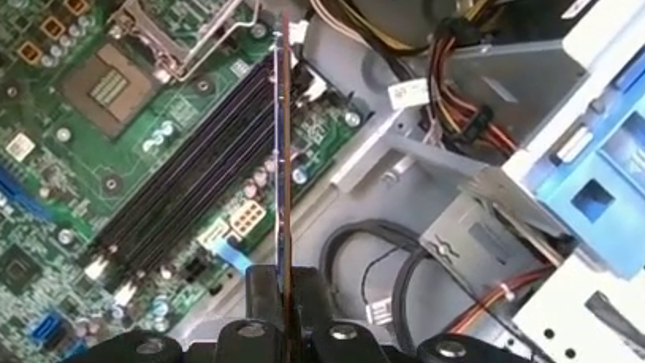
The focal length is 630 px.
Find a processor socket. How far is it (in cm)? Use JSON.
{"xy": [113, 78], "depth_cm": 34.9}
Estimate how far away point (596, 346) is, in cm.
21.1
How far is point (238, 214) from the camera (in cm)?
34.3
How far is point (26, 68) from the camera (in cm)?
34.9
